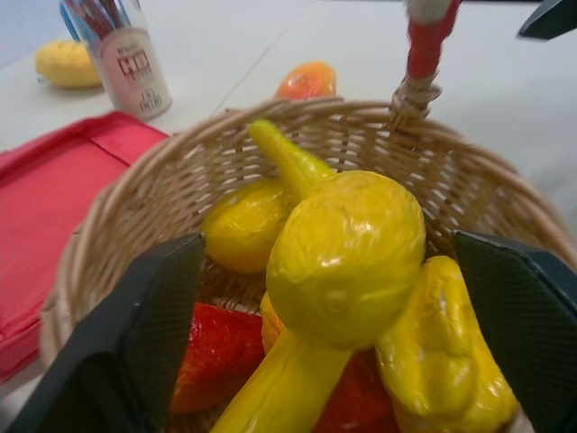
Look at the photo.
Question: Judging from the image, how far is the point at 381,390 from the yellow oval fruit located at 240,225 (mm)? Reply in plain English.
Answer: That's roughly 111 mm.

Question: What's the as-the-crow-flies distance from the point at 29,326 to the point at 473,199 (mm)? Reply in plain English.
Answer: It's about 257 mm.

Question: What is the distance between the camera and the yellow oval fruit located at 240,225 (mm)? Reply in plain English.
Answer: Somewhere near 204 mm.

